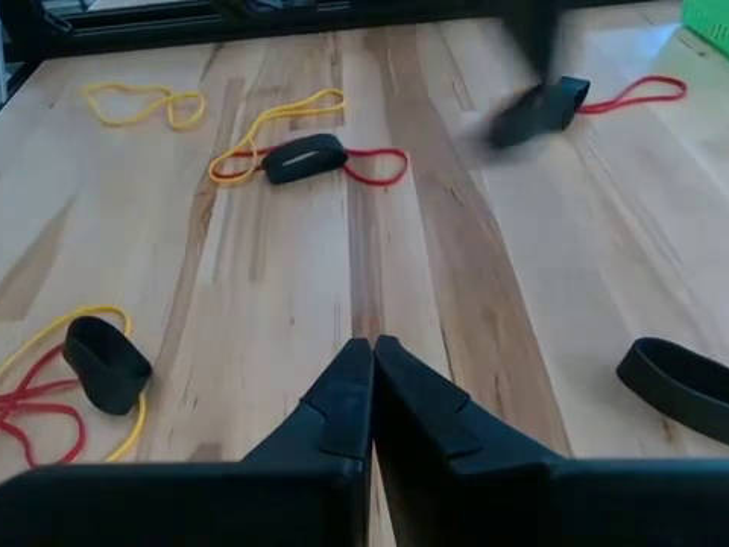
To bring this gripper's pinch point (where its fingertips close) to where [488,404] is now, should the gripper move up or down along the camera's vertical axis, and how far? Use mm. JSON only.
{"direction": "down", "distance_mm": 39}

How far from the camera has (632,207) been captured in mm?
300

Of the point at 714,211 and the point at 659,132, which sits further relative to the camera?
the point at 659,132

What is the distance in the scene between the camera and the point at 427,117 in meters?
0.377

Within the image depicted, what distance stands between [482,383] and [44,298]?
0.797ft

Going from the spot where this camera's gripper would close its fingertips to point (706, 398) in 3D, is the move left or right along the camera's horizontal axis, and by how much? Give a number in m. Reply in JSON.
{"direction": "right", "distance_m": 0.130}

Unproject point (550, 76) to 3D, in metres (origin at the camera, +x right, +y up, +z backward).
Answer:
(0.080, 0.086, -0.220)

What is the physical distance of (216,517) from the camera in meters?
0.034

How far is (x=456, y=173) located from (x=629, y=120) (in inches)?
5.41

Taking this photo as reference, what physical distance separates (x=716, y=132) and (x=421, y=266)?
0.767ft

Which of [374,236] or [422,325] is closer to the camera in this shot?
[422,325]

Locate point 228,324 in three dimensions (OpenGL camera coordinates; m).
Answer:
(-0.071, -0.027, -0.252)

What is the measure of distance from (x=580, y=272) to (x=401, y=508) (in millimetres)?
222

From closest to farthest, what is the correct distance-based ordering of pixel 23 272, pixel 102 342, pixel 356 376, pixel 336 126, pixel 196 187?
pixel 356 376, pixel 102 342, pixel 23 272, pixel 196 187, pixel 336 126

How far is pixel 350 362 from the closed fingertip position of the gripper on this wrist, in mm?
23

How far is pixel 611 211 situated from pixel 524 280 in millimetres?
79

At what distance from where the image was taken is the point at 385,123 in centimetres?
37.4

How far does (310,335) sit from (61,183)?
238mm

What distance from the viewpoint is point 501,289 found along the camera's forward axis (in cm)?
26.2

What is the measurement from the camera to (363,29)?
497 mm

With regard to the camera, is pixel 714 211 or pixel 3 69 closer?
pixel 714 211

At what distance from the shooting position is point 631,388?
0.222 m

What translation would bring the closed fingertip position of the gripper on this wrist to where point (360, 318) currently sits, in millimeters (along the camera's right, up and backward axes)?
(-5, -4, -143)

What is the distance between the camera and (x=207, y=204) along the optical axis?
1.046ft

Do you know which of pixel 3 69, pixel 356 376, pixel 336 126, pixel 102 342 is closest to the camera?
pixel 356 376

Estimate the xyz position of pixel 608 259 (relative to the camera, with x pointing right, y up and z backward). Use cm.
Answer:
(13.0, 0.8, -27.3)

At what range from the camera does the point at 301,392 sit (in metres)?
0.225
